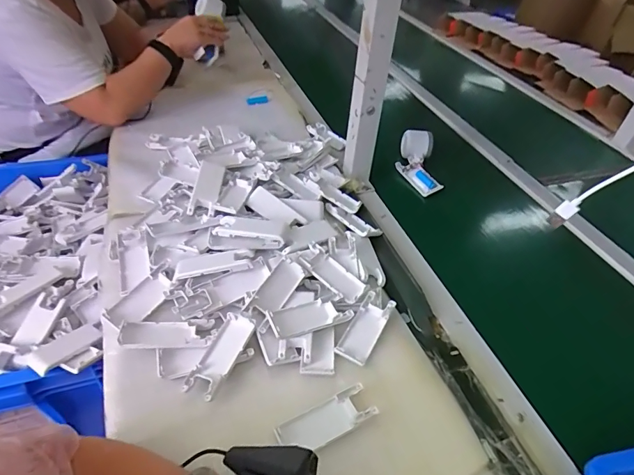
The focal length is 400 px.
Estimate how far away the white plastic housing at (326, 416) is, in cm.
41.4
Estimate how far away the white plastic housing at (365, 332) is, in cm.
50.4
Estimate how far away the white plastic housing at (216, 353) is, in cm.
45.8
